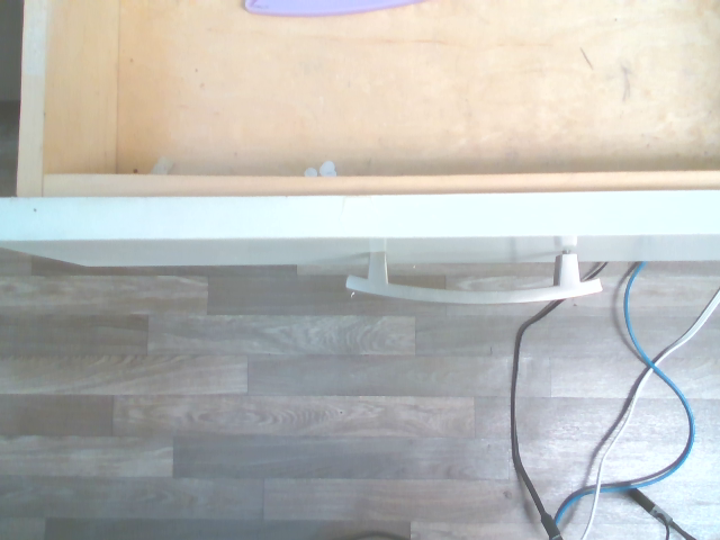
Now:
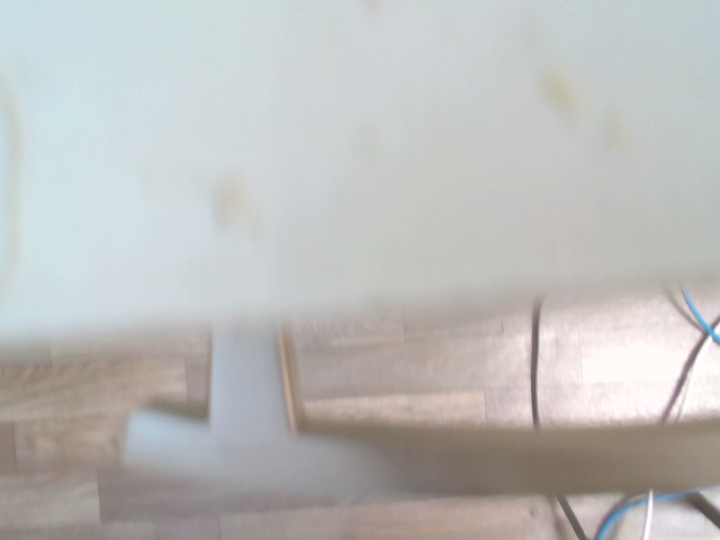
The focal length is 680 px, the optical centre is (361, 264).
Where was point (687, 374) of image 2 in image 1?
[633, 396]
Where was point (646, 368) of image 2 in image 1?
[600, 389]
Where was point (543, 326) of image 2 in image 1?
[523, 352]
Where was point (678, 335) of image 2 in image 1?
[627, 366]
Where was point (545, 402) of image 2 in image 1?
[520, 409]
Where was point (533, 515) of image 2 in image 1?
[507, 497]
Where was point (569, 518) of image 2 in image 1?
[535, 499]
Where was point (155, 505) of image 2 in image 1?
[216, 468]
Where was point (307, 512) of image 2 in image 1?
[332, 482]
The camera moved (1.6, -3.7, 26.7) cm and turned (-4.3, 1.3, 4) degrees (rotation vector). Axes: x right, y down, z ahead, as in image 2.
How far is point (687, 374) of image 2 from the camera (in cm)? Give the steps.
In image 1: (633, 396)
Lens distortion: small
With the camera's turn undone = (633, 396) rotated by (4.3, -1.3, -4) degrees = (619, 325)
Shift in x = 619 - 687 = -68 px
Pixels from centre = 619 - 361 = 258 px
Depth = (focal length * move right - pixels from centre * move ahead) / shift = (680 * 1.6 - 258 * 26.7) / (-68) = (1088 - 6888.6) / (-68) = -5800.6 / (-68) = 85.3 cm
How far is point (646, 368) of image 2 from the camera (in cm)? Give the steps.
In image 1: (600, 389)
Lens distortion: small
With the camera's turn undone = (600, 389) rotated by (4.3, -1.3, -4) degrees = (587, 320)
Shift in x = 587 - 646 = -59 px
Pixels from centre = 587 - 361 = 226 px
Depth = (focal length * move right - pixels from centre * move ahead) / shift = (680 * 1.6 - 226 * 26.7) / (-59) = (1088 - 6034.2) / (-59) = -4946.2 / (-59) = 83.8 cm
